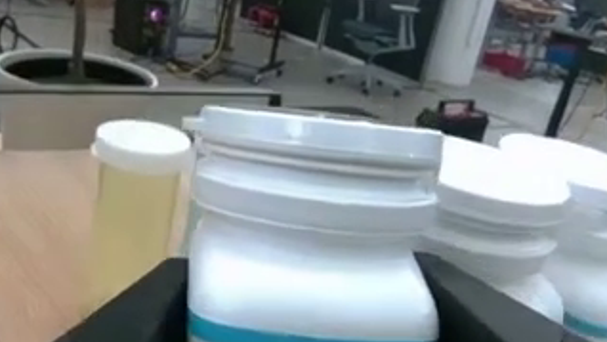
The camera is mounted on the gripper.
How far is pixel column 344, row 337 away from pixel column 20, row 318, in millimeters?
143 millimetres
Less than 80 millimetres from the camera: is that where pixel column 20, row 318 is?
no
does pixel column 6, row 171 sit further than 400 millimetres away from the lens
no
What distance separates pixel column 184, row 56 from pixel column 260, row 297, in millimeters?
3892 millimetres
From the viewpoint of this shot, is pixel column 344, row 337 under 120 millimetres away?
yes
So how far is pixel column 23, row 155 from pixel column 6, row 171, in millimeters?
24 millimetres
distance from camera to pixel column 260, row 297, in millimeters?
82 millimetres
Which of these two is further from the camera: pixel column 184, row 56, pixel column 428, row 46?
pixel column 428, row 46
